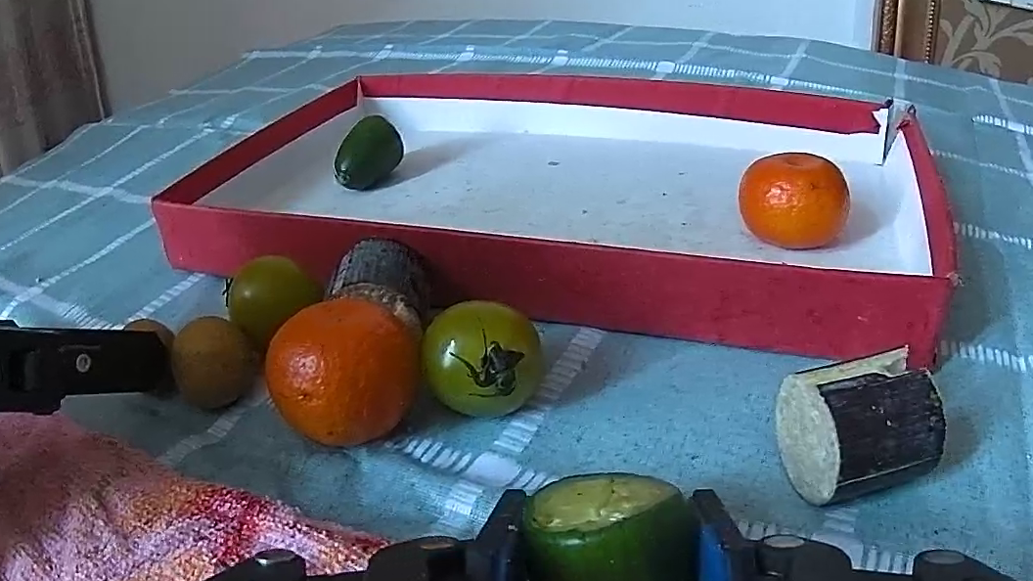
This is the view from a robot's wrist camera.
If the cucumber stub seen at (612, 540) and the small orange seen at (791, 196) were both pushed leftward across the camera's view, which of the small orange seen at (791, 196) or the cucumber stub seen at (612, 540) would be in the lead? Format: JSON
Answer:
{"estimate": "the cucumber stub"}
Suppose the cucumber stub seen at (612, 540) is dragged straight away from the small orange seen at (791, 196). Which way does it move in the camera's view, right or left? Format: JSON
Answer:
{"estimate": "left"}
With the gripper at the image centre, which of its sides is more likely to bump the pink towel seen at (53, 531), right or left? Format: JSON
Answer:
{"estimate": "left"}
